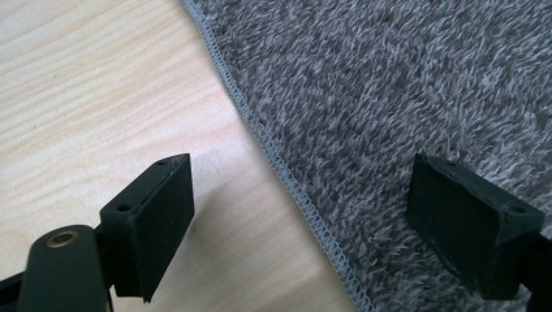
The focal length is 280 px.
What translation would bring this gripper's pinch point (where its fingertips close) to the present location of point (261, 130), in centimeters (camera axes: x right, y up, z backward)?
(-1.6, 1.8, -0.3)

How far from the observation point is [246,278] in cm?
9.9

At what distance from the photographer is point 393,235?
0.287 ft

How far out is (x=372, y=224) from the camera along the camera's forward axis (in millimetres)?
89

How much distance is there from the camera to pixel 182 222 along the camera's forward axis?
0.277ft

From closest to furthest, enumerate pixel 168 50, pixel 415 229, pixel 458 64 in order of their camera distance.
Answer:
pixel 415 229 < pixel 458 64 < pixel 168 50

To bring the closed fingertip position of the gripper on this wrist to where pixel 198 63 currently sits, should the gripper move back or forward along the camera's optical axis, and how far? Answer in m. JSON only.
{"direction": "forward", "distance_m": 0.020}

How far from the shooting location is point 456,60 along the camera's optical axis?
10.8 centimetres

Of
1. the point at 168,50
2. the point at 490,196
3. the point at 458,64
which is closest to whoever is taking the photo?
the point at 490,196

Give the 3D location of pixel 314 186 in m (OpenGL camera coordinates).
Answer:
(0.015, -0.012, -0.108)

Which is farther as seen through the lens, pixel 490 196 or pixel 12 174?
pixel 12 174

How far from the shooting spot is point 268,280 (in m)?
0.10

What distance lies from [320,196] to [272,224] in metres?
0.02

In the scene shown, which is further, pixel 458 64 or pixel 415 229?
pixel 458 64

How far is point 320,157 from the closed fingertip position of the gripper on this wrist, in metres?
0.01

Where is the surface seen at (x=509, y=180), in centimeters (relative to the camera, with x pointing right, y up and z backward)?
(7.5, -0.8, -9.1)

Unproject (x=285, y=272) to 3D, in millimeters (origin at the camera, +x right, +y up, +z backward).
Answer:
(3, -41, -99)

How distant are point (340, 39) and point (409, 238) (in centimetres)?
8.1

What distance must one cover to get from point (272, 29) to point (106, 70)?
0.271ft

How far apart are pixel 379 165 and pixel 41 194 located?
0.13 m

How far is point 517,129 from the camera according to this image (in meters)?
0.10

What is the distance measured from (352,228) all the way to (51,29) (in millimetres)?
178

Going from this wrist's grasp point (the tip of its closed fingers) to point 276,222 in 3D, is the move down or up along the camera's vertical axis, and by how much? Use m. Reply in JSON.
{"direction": "down", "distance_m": 0.017}

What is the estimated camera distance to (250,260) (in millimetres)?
101

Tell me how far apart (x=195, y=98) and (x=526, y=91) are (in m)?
0.13

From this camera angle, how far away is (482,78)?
0.340 ft

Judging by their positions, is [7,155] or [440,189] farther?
[7,155]
